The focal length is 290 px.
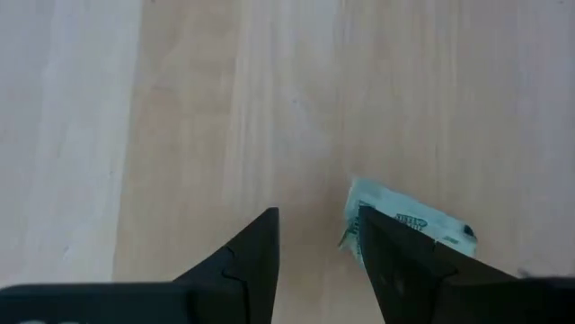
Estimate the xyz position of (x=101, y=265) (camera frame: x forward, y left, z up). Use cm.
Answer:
(12.8, 8.4, -4.5)

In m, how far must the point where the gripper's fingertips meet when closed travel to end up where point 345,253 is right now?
0.021

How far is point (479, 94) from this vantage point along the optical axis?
11.4 cm

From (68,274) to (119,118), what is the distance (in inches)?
2.92

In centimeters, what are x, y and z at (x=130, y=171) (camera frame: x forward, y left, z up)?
(12.9, 7.1, -0.3)

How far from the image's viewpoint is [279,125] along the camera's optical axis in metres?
0.122

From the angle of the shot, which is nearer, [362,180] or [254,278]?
[254,278]

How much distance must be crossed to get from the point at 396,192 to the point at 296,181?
0.040 meters

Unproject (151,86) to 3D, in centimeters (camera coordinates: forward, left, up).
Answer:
(13.0, 6.2, 3.5)

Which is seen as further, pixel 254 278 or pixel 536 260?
pixel 536 260

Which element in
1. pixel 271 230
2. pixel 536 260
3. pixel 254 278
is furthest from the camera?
pixel 536 260

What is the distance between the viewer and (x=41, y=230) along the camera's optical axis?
0.436ft

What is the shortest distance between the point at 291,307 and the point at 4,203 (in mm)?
142

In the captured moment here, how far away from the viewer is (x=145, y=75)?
0.131 m

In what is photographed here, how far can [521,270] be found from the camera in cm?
10.8

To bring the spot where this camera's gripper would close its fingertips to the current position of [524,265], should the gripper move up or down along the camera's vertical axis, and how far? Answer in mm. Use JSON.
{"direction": "down", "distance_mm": 18}

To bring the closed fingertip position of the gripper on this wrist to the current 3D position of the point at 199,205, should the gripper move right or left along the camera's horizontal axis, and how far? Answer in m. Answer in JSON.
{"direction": "left", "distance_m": 0.049}

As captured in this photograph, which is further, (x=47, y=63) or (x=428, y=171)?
(x=47, y=63)

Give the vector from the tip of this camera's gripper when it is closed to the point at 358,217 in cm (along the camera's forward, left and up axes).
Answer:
(0.4, -1.6, -0.1)

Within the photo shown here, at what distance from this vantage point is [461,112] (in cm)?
11.4

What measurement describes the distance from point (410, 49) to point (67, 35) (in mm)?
157

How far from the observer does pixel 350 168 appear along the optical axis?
0.386ft

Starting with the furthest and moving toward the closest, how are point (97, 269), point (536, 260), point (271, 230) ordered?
point (97, 269), point (536, 260), point (271, 230)

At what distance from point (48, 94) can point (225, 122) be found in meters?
0.089

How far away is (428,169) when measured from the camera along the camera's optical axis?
0.114 m

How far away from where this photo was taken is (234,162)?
12.4 cm

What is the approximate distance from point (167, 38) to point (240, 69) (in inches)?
1.50
